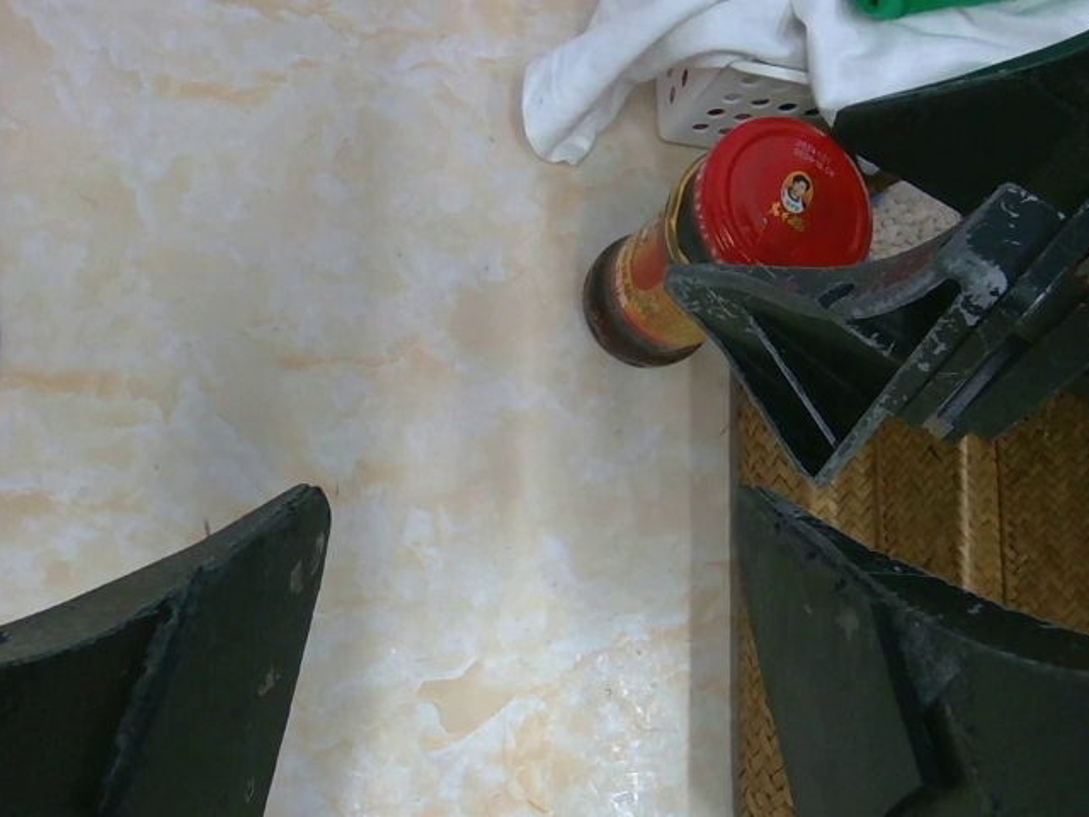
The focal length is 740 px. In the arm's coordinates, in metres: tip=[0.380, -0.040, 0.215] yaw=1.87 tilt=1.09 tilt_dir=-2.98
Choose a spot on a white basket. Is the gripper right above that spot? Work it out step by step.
White basket: at (708, 97)
Going straight down, the gripper lands at: (419, 535)
Error right in the picture ≈ 0.123 m
Error up in the picture ≈ 0.205 m
Picture right, in the arm's axes = (cos(yaw), sin(yaw)) = (cos(1.87), sin(1.87)) = (-0.295, 0.956)
Picture up, in the arm's axes = (-sin(yaw), cos(yaw)) = (-0.956, -0.295)
Move = error right · picture right + error up · picture up = 0.123 · (-0.295, 0.956) + 0.205 · (-0.956, -0.295) = (-0.232, 0.057) m
New position = tip + move = (0.380, -0.040) + (-0.232, 0.057) = (0.148, 0.017) m
Length of the move = √((-0.232)² + 0.057²) = 0.239 m
Lined up (within 0.02 m)? 0.239 ≥ 0.02, so no
